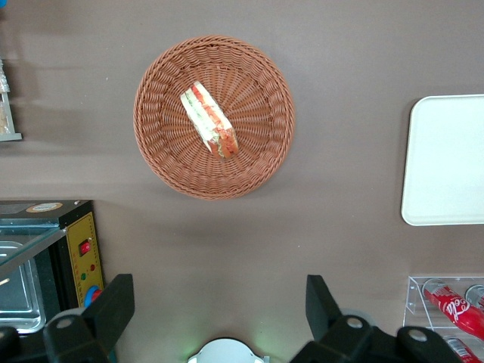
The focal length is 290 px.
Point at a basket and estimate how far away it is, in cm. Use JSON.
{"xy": [257, 98], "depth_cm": 56.3}
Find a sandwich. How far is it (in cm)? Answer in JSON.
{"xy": [210, 119], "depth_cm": 48.2}
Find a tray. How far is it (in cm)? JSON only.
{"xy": [446, 159], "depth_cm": 59.2}
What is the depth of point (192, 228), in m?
0.644
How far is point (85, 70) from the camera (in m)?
0.569
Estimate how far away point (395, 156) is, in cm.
59.6
